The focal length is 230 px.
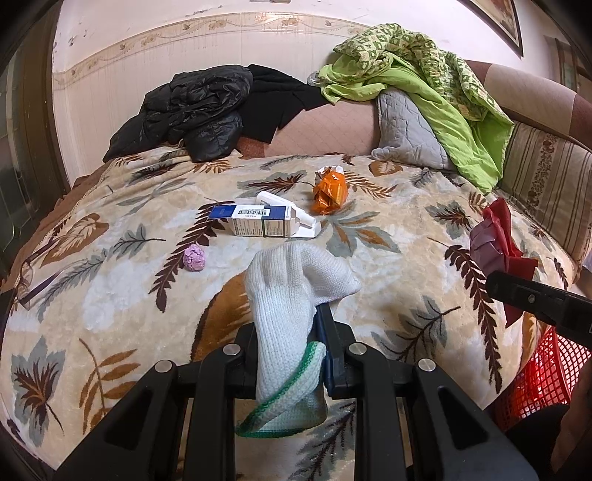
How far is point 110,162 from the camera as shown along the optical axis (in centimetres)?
50.2

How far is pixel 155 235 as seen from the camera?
0.279 meters

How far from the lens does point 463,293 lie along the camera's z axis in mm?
215

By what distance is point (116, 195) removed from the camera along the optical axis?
37.7 centimetres

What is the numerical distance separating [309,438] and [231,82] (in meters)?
0.764

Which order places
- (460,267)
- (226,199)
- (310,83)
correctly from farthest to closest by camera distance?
1. (310,83)
2. (226,199)
3. (460,267)

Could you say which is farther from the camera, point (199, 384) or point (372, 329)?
point (372, 329)

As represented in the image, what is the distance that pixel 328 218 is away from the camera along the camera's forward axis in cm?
34.1

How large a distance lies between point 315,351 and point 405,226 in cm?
32.1

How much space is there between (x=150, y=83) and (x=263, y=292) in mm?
1030

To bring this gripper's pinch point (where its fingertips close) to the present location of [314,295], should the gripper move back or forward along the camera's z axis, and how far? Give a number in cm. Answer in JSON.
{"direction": "back", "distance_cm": 2.9}

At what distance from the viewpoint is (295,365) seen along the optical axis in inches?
2.70

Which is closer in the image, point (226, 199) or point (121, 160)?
point (226, 199)

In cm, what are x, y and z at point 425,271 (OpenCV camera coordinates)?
(16.2, 3.0, 25.0)

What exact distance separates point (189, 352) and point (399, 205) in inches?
15.87

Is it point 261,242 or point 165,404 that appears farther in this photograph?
point 261,242

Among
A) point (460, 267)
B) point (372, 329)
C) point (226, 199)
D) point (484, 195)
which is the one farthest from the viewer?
point (484, 195)

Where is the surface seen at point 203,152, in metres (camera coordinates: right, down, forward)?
(-0.243, -0.250, 0.535)

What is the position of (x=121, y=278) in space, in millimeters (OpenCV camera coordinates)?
(-207, 38, 213)

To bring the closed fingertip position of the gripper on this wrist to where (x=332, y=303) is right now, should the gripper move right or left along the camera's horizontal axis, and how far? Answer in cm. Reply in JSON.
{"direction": "right", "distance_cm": 1.9}

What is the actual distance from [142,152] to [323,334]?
721mm

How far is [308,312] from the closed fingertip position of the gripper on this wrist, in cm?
4.3

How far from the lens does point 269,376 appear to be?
64 mm

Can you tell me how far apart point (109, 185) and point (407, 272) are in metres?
0.665

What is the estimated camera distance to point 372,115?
670mm

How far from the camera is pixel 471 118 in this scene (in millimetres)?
556

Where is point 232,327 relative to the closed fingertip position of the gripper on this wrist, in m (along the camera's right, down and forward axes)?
(-0.054, 0.035, 0.054)
